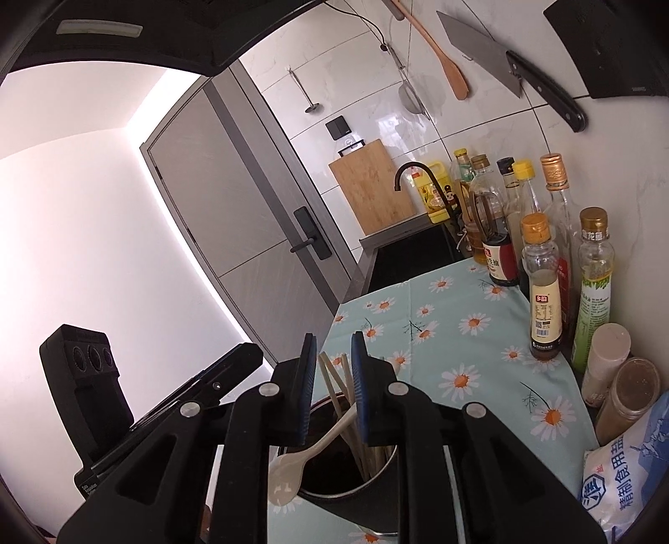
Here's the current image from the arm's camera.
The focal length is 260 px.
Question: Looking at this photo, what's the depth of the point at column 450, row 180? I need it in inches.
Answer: 35.8

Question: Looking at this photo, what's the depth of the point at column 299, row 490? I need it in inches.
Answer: 5.2

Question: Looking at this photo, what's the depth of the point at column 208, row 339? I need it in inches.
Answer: 57.1

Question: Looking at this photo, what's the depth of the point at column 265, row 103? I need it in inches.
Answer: 38.9

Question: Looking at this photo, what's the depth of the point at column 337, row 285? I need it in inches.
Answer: 53.2

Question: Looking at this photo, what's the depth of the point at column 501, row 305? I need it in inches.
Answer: 15.8

